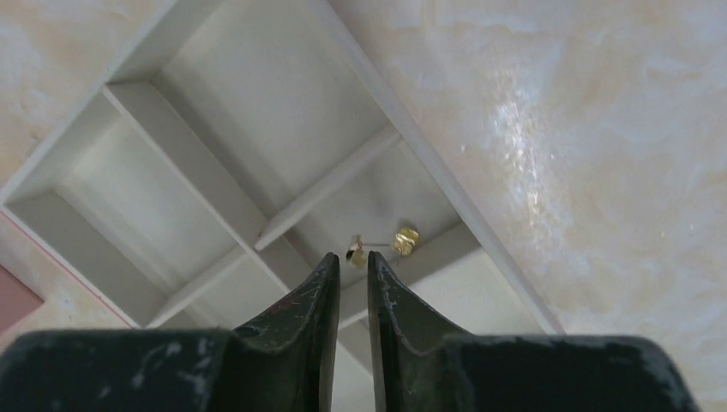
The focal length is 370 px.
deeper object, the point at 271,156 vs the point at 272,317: The point at 271,156.
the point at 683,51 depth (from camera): 132 millimeters.
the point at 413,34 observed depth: 141 millimeters.
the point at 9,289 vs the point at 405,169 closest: The point at 405,169.
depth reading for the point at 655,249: 162 millimeters.
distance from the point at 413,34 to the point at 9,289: 260 millimeters.
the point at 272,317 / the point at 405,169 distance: 96 millimeters.
